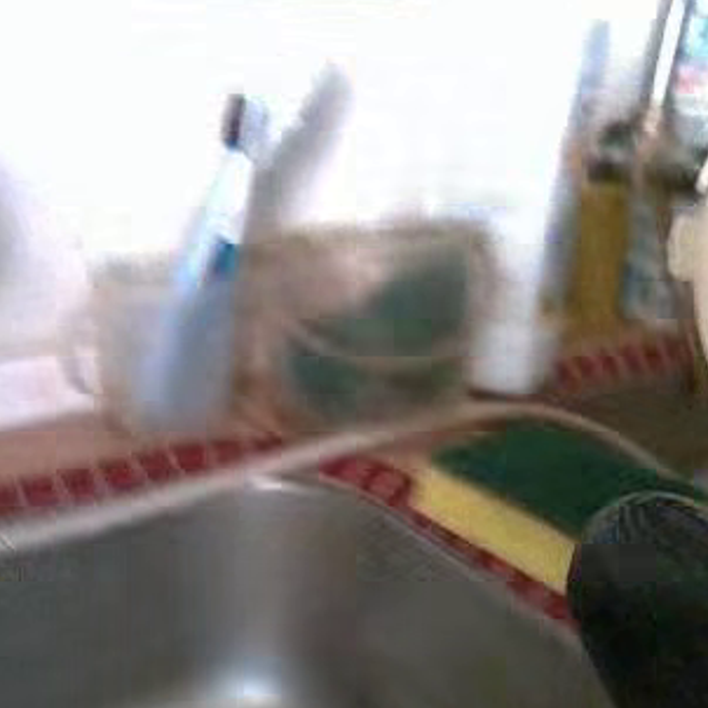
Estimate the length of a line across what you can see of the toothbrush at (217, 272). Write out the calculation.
Actual span: about 16.0 cm
Edges: (170, 429), (273, 91)
Span in the image = sqrt((273 - 170)^2 + (429 - 91)^2) = 353 px
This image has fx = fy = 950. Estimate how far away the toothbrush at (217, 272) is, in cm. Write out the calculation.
Depth = focal length * actual span / span in the image = 950 * 16.0 / 353 = 43.1 cm
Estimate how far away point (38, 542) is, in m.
0.403
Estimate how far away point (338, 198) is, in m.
0.525
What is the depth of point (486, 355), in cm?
50.6
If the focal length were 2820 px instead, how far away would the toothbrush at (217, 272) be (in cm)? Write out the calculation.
Depth = focal length * actual span / span in the image = 2820 * 16.0 / 353 = 127.8 cm
